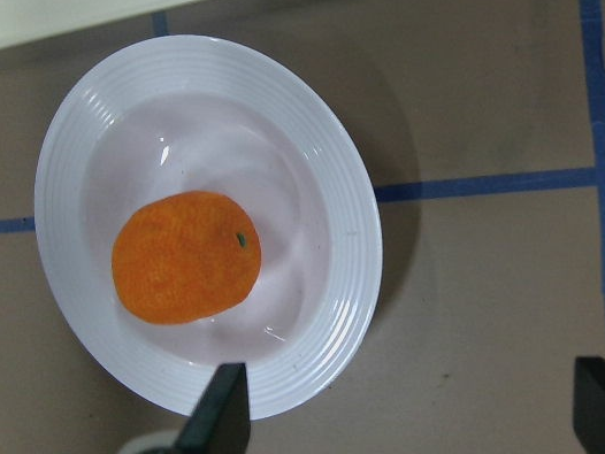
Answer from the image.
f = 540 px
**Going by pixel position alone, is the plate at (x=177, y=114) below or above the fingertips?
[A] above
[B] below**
[A]

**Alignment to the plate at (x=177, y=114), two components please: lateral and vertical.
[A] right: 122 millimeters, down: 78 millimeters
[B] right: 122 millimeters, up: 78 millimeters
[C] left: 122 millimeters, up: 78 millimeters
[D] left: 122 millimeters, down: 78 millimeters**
[C]

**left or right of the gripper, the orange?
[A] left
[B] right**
[A]

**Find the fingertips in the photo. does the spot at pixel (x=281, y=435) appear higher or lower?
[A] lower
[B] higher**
[A]

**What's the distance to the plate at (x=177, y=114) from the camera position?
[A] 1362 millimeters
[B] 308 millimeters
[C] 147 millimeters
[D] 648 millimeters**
[B]

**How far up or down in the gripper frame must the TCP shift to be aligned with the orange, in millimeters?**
Up: 10 millimeters

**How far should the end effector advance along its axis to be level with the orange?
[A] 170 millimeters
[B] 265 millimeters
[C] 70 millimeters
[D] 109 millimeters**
[D]

